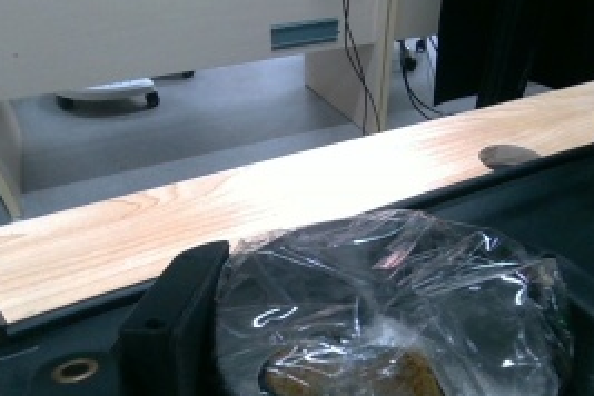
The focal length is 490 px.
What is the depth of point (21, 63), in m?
1.211
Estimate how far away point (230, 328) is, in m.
0.080
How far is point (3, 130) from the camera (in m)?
1.490
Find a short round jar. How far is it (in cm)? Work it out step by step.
Location: (385, 323)
Endpoints: (216, 361), (561, 361)
Size in the image = 561 - 216 = 345 px
Physical size ≈ 5.4 cm
Depth = focal length · physical size / size in the image = 490 · 5.4 / 345 = 7.7 cm
